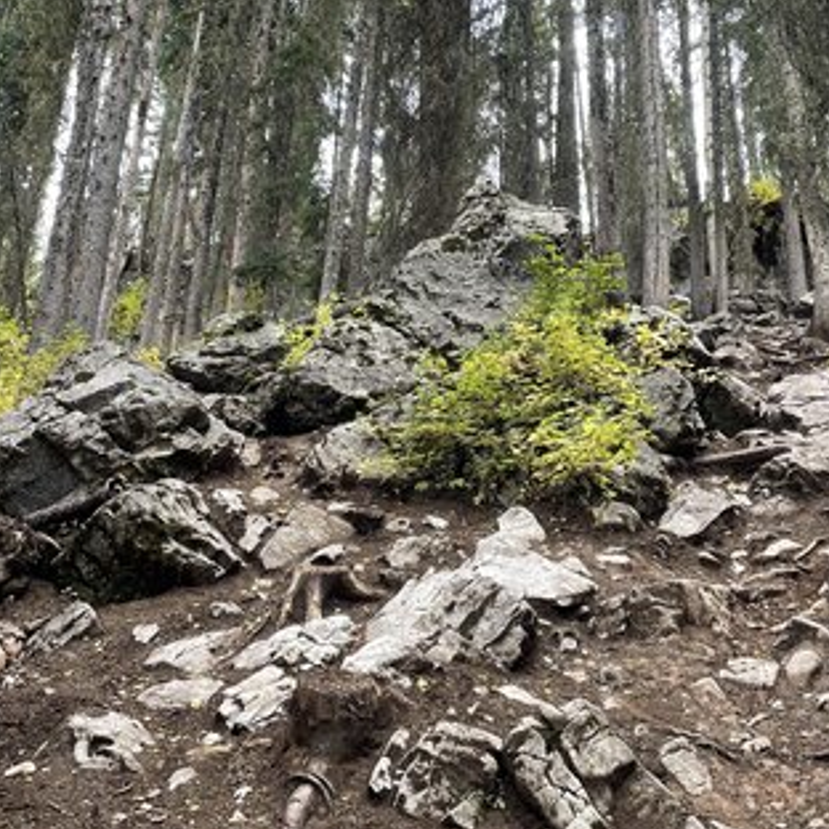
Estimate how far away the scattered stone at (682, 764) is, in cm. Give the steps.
Endpoints: (668, 740), (704, 796)
Actual span ≈ 34.7 cm
Span in pixels = √((704 - 668)² + (796 - 740)²) = 67 px
Focal length ≈ 930 px
Distance = focal length × actual span / span in pixels = 930 × 34.7 / 67 = 481.7 cm
